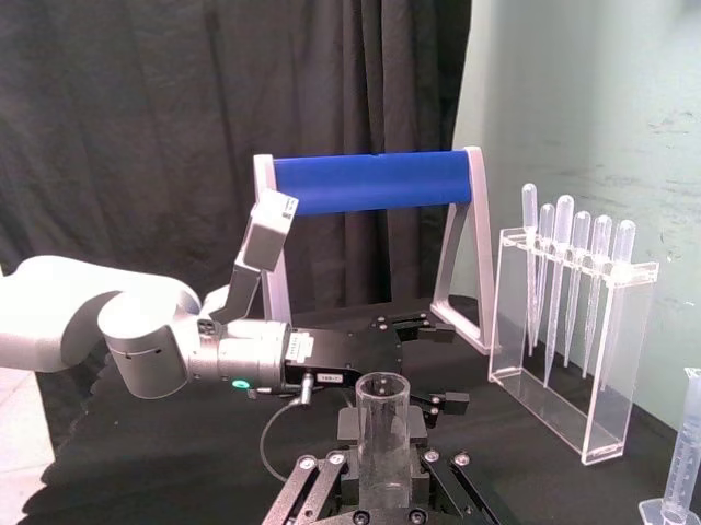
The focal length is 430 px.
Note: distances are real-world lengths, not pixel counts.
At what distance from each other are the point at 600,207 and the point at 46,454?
5.432 ft

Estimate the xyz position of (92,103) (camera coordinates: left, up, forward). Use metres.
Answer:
(0.672, 0.424, 1.104)

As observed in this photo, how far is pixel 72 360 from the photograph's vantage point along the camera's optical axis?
0.368 m

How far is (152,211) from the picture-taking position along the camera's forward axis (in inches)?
47.12

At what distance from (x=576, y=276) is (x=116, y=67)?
1.163 m

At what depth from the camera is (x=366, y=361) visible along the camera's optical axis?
35.7 cm

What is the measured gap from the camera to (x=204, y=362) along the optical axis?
13.80 inches

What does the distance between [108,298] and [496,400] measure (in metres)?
0.422

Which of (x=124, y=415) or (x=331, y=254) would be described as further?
(x=331, y=254)

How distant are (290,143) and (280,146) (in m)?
0.028

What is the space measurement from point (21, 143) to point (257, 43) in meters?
0.688

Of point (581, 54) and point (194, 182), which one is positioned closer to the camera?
point (581, 54)

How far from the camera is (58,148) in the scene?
1.139m

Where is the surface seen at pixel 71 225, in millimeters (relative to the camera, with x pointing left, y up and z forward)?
(793, 117, 1208)

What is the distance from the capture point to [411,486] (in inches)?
5.62

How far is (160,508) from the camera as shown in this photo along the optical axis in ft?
1.231

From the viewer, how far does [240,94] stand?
3.621 ft

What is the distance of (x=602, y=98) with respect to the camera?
813 mm

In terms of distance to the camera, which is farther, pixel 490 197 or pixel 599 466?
pixel 490 197

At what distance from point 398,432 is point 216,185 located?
1139 millimetres

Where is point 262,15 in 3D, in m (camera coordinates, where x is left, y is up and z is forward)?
(0.219, 0.614, 1.045)

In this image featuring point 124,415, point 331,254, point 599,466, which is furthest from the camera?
point 331,254

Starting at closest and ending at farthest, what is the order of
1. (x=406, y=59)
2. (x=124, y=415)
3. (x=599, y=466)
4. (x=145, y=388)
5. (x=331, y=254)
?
(x=145, y=388) < (x=599, y=466) < (x=124, y=415) < (x=406, y=59) < (x=331, y=254)
